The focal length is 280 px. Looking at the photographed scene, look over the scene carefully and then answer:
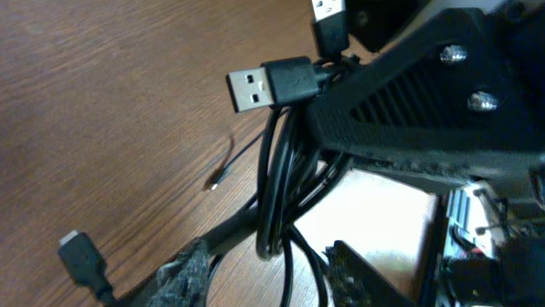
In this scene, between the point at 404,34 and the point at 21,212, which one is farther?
the point at 21,212

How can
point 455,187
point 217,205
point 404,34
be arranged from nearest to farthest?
point 455,187 → point 404,34 → point 217,205

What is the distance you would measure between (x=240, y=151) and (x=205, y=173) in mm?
50

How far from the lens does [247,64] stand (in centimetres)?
38.2

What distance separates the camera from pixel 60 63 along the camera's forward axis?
261 millimetres

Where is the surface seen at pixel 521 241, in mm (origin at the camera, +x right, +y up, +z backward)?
(292, -103, -324)

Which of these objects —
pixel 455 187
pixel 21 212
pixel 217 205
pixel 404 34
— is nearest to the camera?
pixel 455 187

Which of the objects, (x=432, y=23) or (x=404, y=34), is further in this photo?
(x=404, y=34)

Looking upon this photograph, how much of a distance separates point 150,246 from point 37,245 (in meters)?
0.079

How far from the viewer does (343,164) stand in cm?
10.3

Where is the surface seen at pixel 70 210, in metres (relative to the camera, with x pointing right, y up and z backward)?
(-0.163, -0.046, -0.227)

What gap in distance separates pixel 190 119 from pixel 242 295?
18.8 cm

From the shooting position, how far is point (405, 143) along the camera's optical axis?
0.301ft

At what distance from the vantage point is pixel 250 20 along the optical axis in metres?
0.416

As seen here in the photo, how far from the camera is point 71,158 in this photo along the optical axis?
239 millimetres

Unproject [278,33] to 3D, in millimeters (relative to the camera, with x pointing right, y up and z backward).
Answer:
(9, 187, -438)

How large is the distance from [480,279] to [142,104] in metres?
0.459

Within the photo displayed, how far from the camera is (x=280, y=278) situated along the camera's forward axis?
298mm

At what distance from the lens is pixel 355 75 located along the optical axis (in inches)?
3.90

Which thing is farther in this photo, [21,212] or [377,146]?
[21,212]

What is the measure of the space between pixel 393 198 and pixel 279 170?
39.8cm

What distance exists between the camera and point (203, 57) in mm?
348

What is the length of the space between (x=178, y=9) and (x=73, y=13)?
11.6 centimetres
